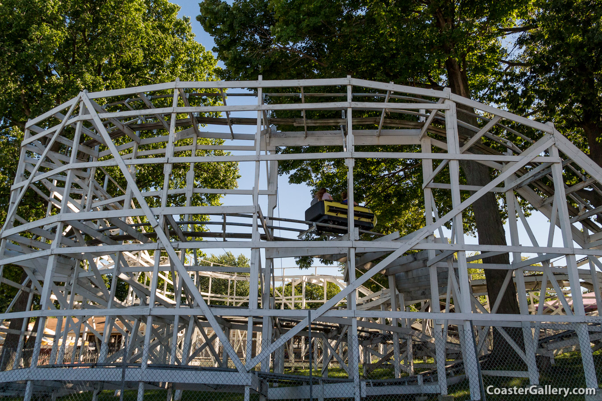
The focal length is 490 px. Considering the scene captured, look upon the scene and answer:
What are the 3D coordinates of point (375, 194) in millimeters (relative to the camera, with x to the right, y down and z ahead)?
(3067, -265, 20219)

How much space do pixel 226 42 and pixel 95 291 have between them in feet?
32.1

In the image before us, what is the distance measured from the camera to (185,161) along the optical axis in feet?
37.4

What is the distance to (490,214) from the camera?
1497 cm

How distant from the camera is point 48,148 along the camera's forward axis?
12484 mm

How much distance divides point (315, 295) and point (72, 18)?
34.4 m

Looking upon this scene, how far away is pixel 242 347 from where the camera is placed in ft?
105

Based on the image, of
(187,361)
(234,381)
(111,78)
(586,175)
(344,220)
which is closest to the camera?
(234,381)

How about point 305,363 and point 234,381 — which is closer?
point 234,381

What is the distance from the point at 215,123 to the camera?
14.2m

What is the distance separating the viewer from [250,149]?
14.7 metres

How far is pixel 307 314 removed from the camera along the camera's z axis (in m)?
9.86

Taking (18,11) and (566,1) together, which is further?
(18,11)

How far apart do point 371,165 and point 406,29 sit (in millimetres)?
6306

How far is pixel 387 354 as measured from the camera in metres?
15.3

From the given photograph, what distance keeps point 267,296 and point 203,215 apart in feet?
35.4

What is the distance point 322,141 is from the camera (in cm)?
1418

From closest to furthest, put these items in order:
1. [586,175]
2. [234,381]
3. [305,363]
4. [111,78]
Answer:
[234,381], [586,175], [111,78], [305,363]

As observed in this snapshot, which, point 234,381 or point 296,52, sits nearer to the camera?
point 234,381

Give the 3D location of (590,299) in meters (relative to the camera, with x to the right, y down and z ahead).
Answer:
(16.54, 5.67, 28.12)

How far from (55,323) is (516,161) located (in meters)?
26.9

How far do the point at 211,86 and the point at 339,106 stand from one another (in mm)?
3102

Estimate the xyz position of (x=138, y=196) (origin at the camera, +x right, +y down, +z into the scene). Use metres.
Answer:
(-3.58, -0.08, 10.83)
